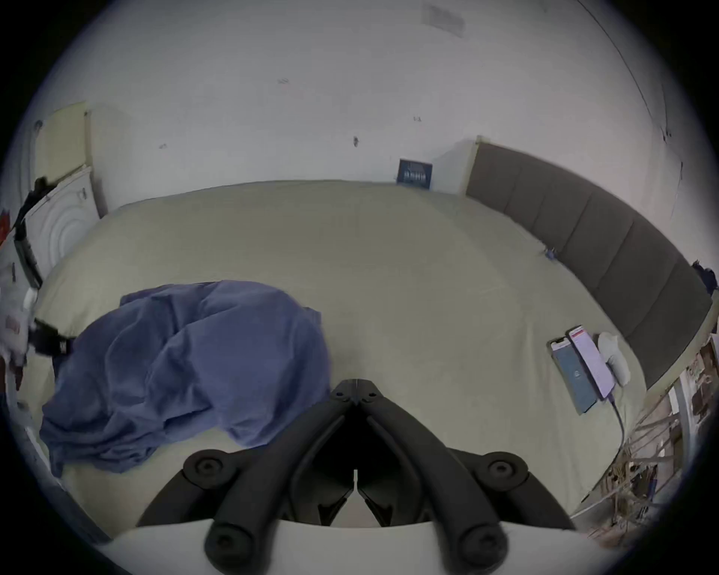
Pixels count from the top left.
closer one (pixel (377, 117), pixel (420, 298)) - Pixel (420, 298).
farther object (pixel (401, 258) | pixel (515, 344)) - Pixel (401, 258).
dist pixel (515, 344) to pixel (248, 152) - 1.115 m.
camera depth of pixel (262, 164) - 0.792 m.
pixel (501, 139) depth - 0.812 m.
